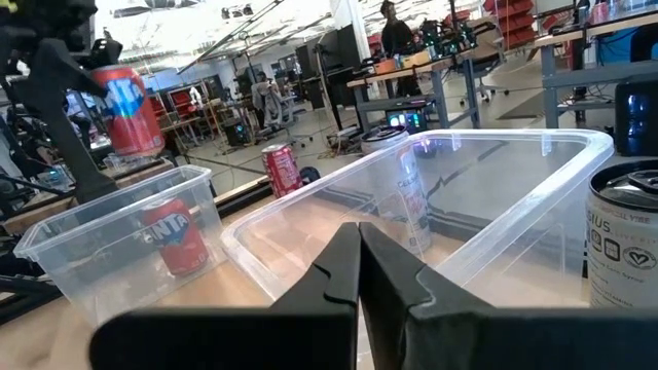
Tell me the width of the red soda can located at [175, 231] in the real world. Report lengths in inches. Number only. 2.3
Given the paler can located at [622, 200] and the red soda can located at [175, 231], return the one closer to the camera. paler can
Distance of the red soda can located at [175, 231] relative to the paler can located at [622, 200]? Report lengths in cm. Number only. 51.0
